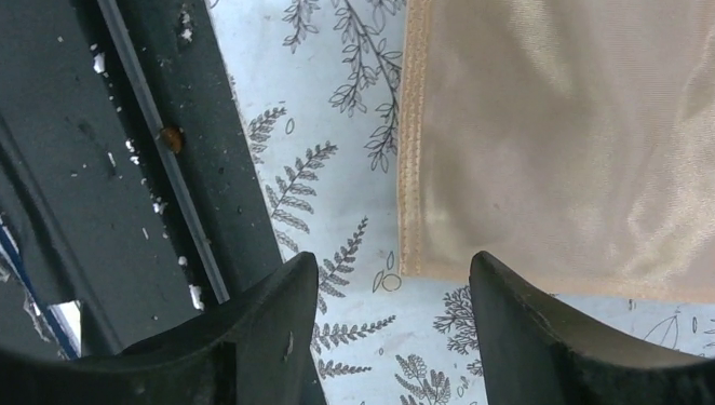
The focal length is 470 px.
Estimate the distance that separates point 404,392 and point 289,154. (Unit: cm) roughly 11.2 cm
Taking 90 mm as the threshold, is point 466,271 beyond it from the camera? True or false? true
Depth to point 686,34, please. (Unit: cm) roughly 13.0 cm
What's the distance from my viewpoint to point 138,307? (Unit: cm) roughly 18.9 cm
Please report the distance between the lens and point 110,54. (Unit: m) roughly 0.153 m
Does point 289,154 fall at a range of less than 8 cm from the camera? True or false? false
